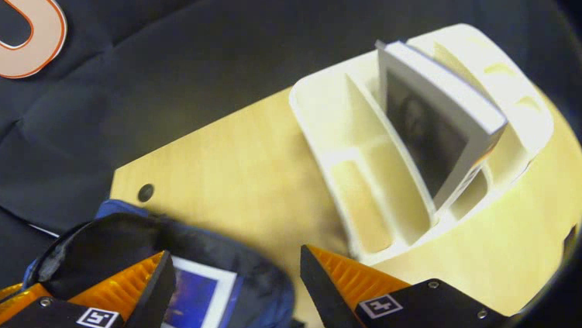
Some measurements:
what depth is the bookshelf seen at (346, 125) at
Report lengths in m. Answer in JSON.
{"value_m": 0.379}
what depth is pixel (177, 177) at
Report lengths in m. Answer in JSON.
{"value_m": 0.503}
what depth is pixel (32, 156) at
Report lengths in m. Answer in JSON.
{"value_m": 0.353}
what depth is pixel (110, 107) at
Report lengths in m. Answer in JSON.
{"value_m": 0.400}
